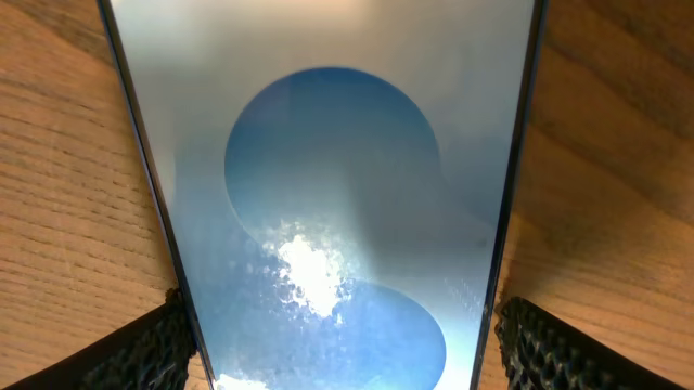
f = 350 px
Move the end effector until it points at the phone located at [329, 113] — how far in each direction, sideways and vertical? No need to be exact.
left 3 mm, up 56 mm
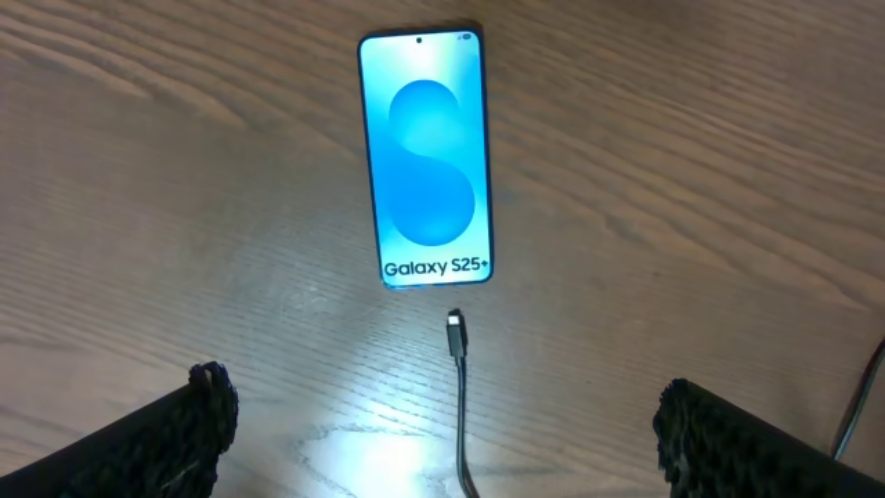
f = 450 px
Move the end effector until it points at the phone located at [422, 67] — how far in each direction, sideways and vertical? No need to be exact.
left 14 mm, up 52 mm
